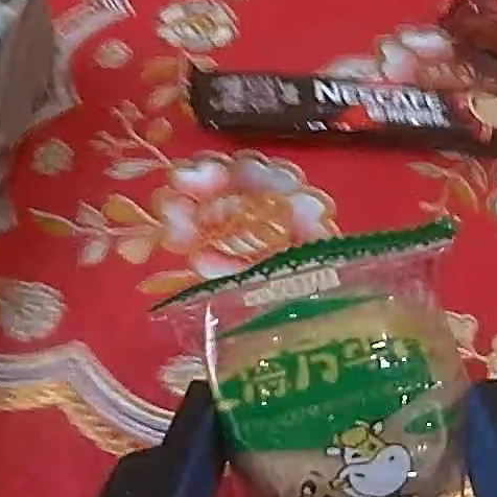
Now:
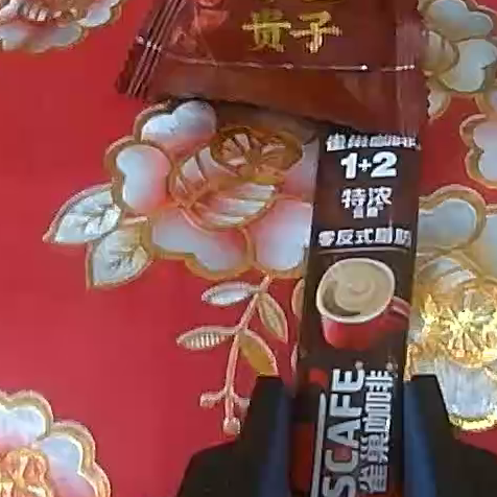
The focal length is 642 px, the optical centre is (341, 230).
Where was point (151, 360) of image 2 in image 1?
[386, 171]
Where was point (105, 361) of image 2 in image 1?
[354, 160]
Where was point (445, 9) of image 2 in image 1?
out of view
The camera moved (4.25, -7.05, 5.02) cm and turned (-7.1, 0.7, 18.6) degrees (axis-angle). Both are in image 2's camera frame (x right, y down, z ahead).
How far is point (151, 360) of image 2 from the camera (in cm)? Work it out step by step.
In image 1: (386, 171)
Lens distortion: too large to triangulate
Depth ≈ 13.1 cm
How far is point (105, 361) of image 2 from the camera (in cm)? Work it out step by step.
In image 1: (354, 160)
Lens distortion: too large to triangulate
Depth ≈ 13.1 cm
